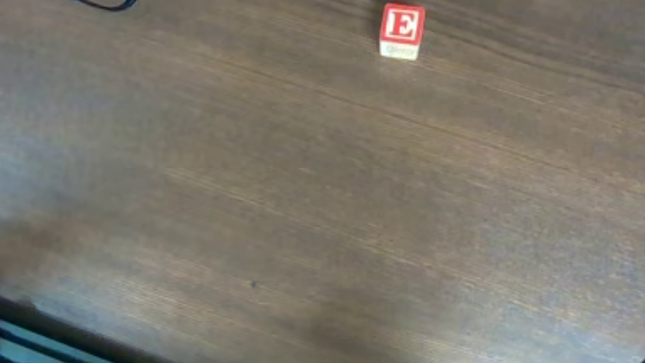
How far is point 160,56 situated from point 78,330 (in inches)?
9.37

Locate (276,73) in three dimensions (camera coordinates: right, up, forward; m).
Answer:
(-0.038, 0.089, 0.454)

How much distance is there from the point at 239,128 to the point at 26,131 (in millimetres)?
189

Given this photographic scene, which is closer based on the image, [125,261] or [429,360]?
[429,360]

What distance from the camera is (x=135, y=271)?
0.442 m

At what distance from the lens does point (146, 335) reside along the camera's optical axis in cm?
43.4

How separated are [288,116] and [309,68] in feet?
0.145

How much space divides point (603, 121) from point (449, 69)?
125mm

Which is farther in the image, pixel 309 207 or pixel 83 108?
pixel 83 108

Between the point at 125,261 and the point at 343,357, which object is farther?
the point at 125,261

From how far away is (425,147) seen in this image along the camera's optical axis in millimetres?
433

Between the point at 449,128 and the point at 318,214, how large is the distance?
12.4 cm

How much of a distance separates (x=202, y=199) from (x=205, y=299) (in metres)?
0.081

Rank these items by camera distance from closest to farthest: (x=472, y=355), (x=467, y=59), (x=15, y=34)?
(x=472, y=355) < (x=467, y=59) < (x=15, y=34)

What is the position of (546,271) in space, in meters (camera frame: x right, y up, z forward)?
(0.170, -0.068, 0.410)

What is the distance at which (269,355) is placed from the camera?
1.384 feet

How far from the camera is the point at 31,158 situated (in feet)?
1.527

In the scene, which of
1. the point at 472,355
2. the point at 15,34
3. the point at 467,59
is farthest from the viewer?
the point at 15,34

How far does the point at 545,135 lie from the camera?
16.72 inches

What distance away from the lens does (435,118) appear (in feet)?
1.428

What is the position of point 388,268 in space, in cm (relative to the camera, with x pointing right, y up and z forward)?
(5.2, -6.8, 42.2)

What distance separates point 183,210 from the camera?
44.6 cm

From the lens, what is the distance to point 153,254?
0.443 m
